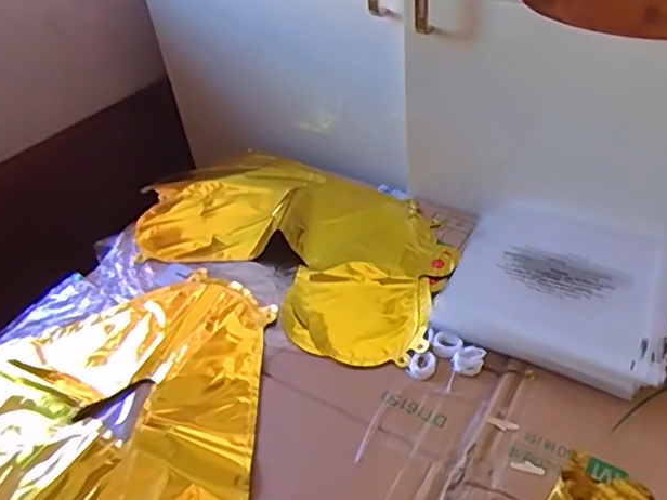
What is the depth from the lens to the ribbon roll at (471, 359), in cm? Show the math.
Edge pixels: (451, 360), (484, 361)
Actual span across the view ~ 3.1 cm
Span in the image = sqrt((484 - 451)**2 + (361 - 360)**2) = 33 px
Focal length ~ 610 px
Depth = focal length * actual span / span in the image = 610 * 3.1 / 33 = 57.3 cm
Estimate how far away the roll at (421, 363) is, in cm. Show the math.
Edge pixels: (405, 368), (435, 368)
Actual span across the view ~ 2.9 cm
Span in the image = 435 - 405 = 30 px
Depth = focal length * actual span / span in the image = 610 * 2.9 / 30 = 59.0 cm
